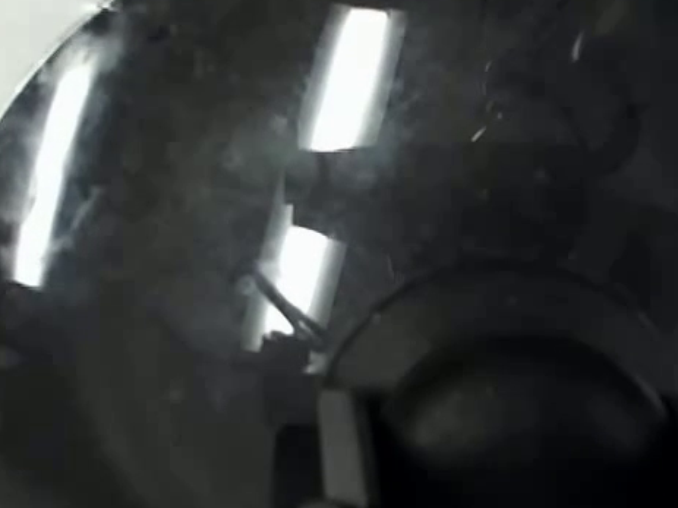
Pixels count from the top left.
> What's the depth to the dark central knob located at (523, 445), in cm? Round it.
15cm
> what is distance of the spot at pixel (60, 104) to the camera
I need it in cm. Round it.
21cm
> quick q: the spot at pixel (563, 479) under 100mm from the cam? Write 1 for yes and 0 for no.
0
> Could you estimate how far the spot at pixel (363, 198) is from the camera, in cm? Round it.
20cm
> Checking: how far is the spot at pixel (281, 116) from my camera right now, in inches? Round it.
8in
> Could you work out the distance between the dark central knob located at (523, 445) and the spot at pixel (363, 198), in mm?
69mm
